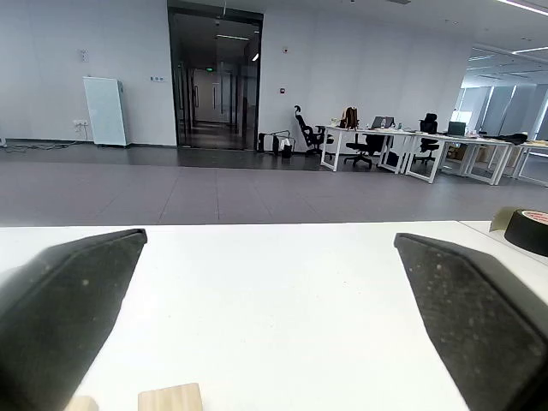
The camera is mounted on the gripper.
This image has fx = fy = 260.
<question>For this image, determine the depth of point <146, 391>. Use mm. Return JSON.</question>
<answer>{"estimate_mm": 168}</answer>
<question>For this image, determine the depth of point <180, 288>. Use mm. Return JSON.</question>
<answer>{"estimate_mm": 275}</answer>
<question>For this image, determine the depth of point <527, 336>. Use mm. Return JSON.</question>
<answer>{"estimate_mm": 48}</answer>
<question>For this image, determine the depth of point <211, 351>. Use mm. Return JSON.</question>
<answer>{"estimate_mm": 209}</answer>
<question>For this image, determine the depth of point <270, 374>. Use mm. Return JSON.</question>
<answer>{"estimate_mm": 195}</answer>
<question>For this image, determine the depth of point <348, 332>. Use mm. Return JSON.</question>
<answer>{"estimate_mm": 238}</answer>
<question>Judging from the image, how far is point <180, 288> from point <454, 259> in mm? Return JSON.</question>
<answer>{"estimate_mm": 260}</answer>
